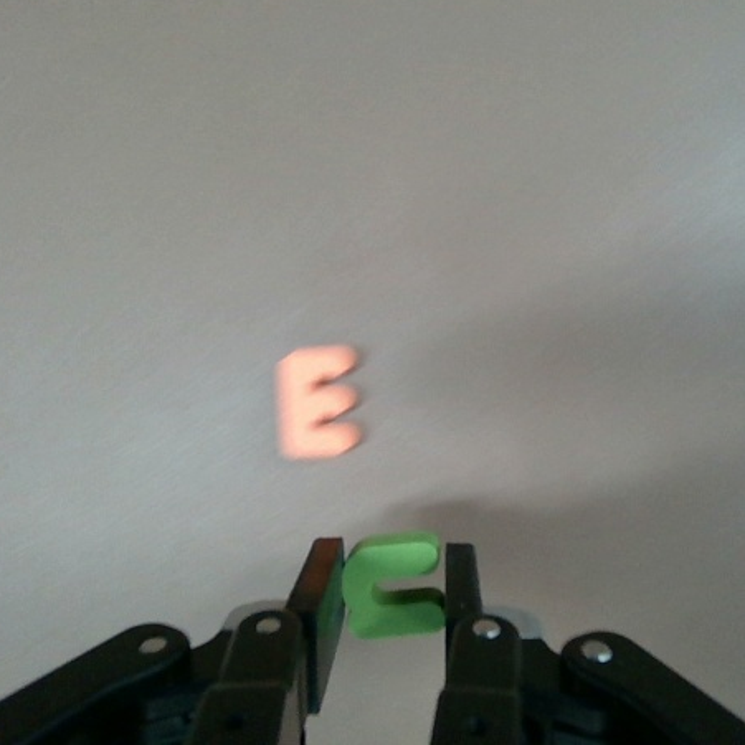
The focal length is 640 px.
(1) What gripper opening do I need for the orange letter? Roughly is fine.
Solution: Looks like 3 centimeters.
